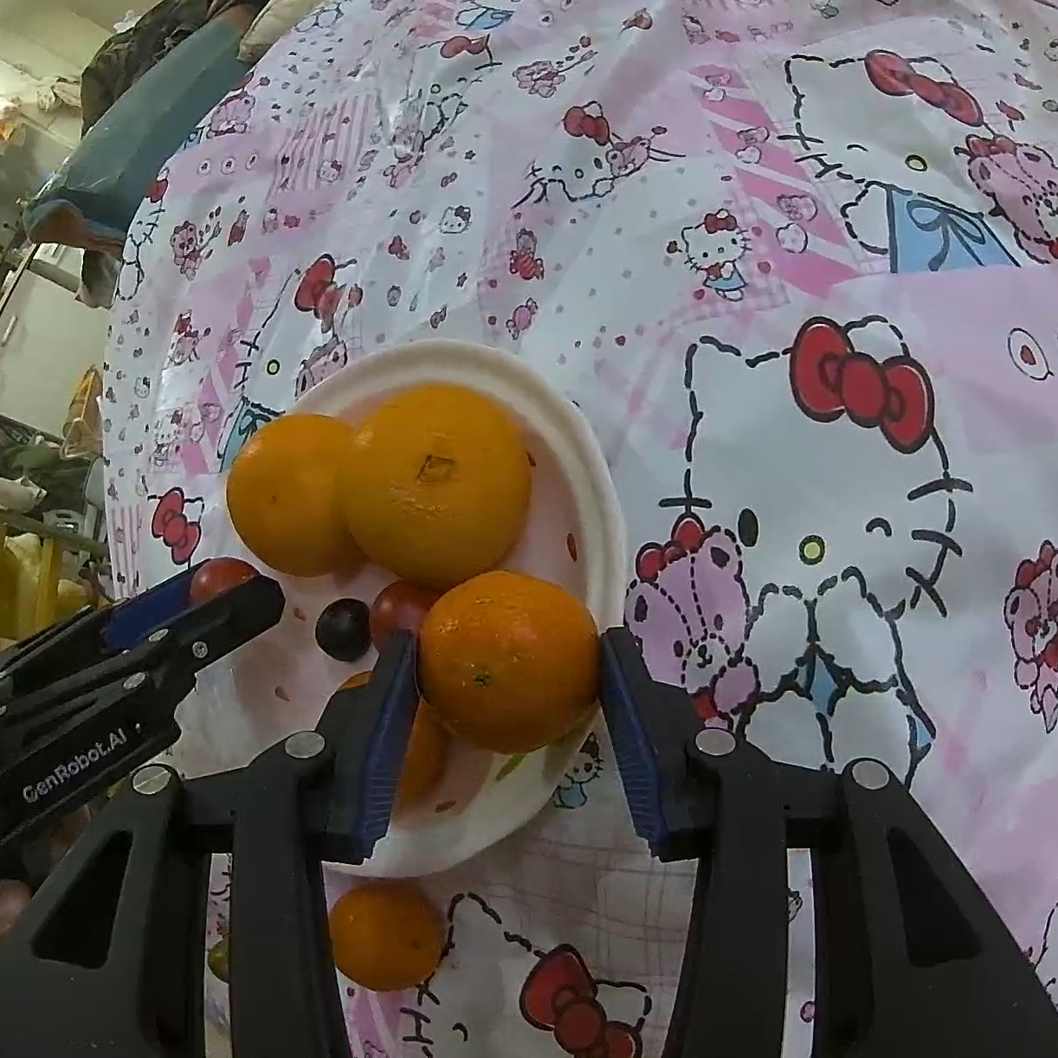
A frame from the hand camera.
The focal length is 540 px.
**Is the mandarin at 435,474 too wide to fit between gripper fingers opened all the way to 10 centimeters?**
No

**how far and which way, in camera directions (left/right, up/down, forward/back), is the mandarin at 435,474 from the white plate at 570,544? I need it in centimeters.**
Left: 3.9 centimeters; up: 2.0 centimeters; back: 1.0 centimeters

